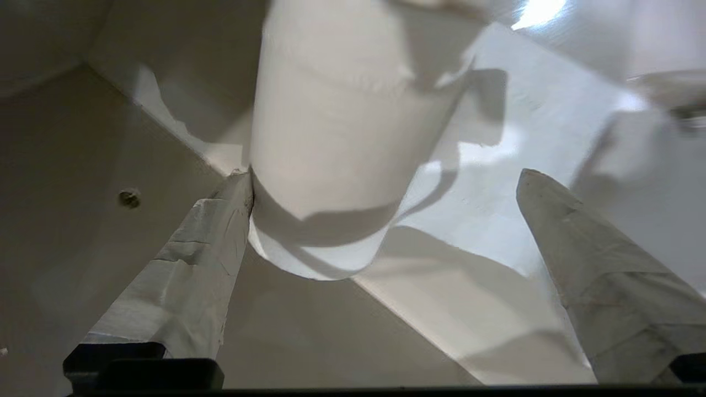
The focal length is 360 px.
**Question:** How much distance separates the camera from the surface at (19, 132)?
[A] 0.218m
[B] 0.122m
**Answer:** [B] 0.122m

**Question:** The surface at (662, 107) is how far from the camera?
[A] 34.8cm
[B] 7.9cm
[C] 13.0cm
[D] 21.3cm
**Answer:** [C] 13.0cm

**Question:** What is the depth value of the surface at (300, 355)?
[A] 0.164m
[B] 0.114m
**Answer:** [A] 0.164m

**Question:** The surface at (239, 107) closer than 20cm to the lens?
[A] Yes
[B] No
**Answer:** [A] Yes

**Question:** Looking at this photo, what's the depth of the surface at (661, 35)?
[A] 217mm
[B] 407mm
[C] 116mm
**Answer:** [C] 116mm

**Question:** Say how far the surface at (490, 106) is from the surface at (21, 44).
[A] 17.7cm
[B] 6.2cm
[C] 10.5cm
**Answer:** [A] 17.7cm

